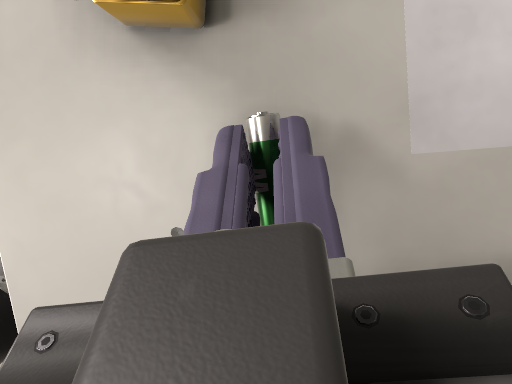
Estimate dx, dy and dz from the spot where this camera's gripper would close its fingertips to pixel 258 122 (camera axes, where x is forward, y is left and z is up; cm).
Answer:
(-0.6, 0.3, 1.0)

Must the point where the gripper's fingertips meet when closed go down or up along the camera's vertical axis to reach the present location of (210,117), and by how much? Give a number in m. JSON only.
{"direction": "up", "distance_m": 0.023}

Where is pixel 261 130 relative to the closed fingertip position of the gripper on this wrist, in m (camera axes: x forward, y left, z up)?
(-0.006, 0.002, 0.007)

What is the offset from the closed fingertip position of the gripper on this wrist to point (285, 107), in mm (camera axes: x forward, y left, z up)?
(42, -11, 27)

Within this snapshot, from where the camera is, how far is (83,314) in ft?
0.256

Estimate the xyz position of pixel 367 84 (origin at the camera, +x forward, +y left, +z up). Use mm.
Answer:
(193, -56, 54)

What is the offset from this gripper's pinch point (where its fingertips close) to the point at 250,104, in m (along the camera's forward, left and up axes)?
(0.044, 0.007, 0.029)

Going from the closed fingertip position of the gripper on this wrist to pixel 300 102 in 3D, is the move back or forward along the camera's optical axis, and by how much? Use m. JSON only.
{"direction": "forward", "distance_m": 0.040}

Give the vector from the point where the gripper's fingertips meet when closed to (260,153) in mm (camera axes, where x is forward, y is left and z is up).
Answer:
(-4, 2, -2)

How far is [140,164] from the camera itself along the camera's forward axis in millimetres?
211

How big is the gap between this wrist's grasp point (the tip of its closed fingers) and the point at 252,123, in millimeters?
13

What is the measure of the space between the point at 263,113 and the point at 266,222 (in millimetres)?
45

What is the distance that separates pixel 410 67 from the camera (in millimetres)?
190

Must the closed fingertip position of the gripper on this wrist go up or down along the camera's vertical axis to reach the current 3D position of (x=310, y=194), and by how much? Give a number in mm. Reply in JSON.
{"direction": "down", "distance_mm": 18}

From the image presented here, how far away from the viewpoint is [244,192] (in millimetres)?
118

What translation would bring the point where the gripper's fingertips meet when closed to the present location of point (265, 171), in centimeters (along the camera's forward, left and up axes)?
(-0.4, 0.0, -0.9)

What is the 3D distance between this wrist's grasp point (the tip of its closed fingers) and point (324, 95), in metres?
0.059

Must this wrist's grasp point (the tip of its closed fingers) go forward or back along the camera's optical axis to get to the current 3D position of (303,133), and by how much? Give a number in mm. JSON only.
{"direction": "back", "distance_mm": 22}
